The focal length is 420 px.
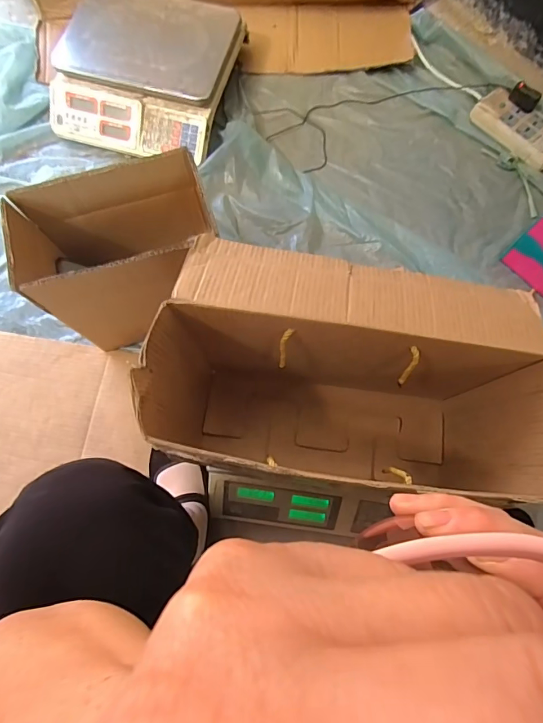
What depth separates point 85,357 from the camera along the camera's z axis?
0.776 m

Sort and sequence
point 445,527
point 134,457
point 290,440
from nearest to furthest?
point 445,527 → point 290,440 → point 134,457

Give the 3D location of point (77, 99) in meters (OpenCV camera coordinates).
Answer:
(-0.389, -0.525, 0.864)

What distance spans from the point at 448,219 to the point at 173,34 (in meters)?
0.651

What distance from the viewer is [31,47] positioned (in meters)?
0.937

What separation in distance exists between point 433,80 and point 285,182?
422 millimetres

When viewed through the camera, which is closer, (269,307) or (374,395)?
(269,307)

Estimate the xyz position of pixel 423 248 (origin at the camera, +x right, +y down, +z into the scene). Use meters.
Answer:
(0.296, -0.220, 0.820)

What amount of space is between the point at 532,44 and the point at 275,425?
0.966m

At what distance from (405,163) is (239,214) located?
36.6cm

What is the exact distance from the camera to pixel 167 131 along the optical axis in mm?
851

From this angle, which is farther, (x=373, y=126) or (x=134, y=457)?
(x=373, y=126)

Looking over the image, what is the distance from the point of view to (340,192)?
0.866 metres

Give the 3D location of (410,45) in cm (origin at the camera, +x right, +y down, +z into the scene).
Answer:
(30.5, -69.0, 92.9)

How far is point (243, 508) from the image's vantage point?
2.195 feet

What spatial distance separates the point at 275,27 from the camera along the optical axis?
974 mm

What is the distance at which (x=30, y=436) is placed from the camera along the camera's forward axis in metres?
0.735

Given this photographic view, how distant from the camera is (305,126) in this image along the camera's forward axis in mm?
915

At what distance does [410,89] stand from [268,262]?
2.593 ft

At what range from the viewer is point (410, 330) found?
379 millimetres

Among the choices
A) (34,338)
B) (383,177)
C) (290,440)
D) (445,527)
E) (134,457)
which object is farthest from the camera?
(383,177)

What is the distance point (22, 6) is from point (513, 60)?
115.7 cm

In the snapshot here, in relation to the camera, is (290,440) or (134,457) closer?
(290,440)
